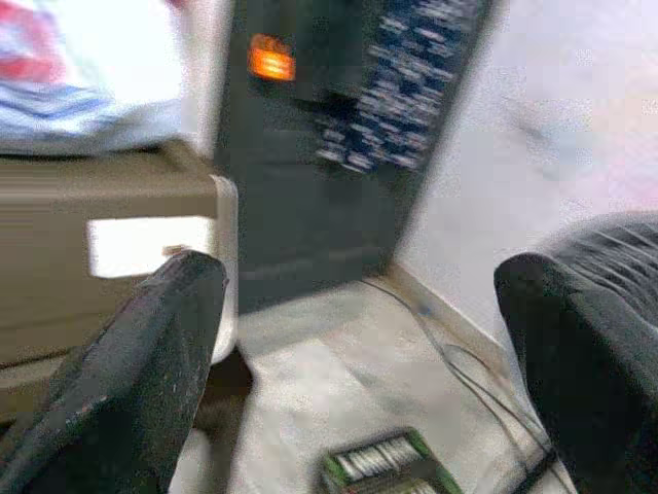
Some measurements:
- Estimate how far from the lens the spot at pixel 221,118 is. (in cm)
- About 87.9 cm.
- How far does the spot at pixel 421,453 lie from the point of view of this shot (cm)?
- About 87.7 cm from the camera.
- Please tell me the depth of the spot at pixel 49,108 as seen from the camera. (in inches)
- Roughly 14.3 in.
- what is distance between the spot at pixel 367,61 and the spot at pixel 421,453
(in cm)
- About 84.7 cm apart.
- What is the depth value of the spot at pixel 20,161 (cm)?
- Looks like 37.9 cm.
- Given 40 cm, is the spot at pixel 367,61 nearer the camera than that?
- no
